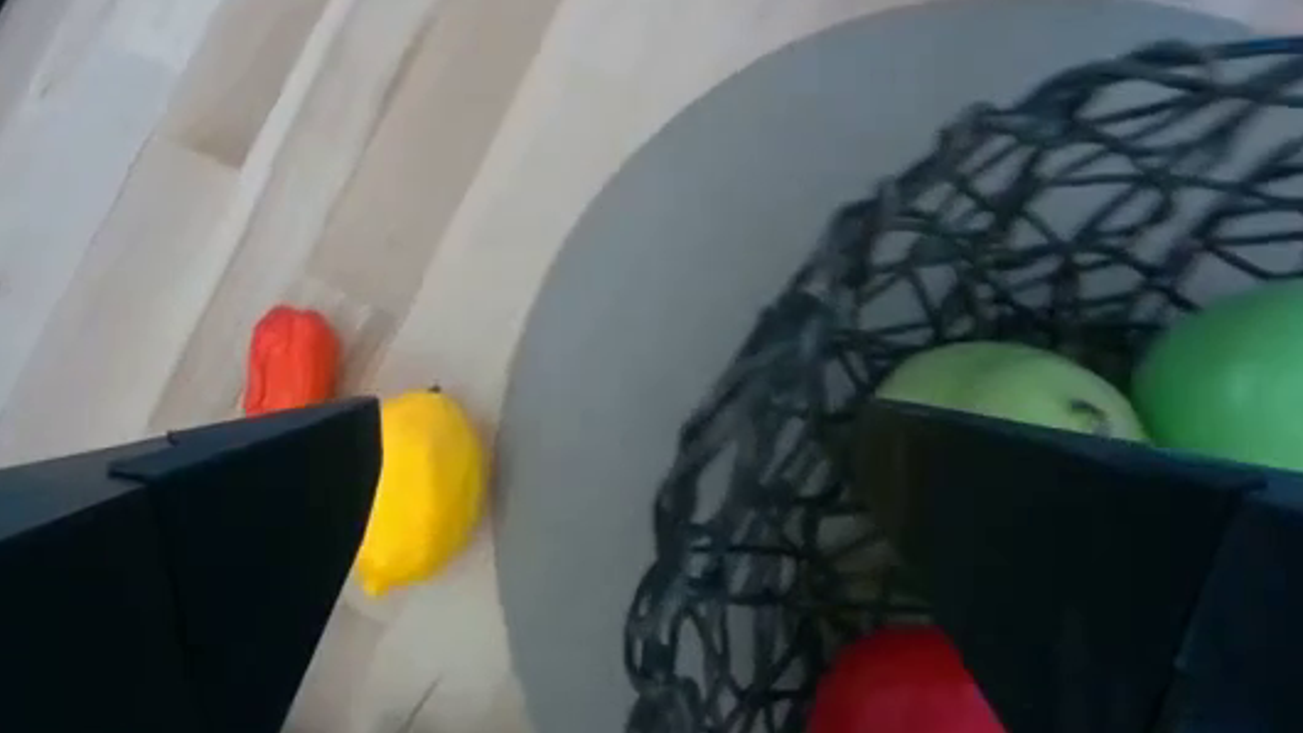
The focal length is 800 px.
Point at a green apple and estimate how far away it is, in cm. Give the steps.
Position in the image: (1014, 382)
Opposite edges: (904, 362), (1127, 402)
Size in the image = sqrt((1127 - 904)^2 + (402 - 362)^2) = 227 px
Physical size: about 6.0 cm
Depth = focal length * physical size / size in the image = 800 * 6.0 / 227 = 21.1 cm
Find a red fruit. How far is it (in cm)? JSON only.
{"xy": [898, 694], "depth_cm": 21.4}
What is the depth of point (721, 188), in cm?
30.2
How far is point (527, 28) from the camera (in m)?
0.323
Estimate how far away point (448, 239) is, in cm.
31.5
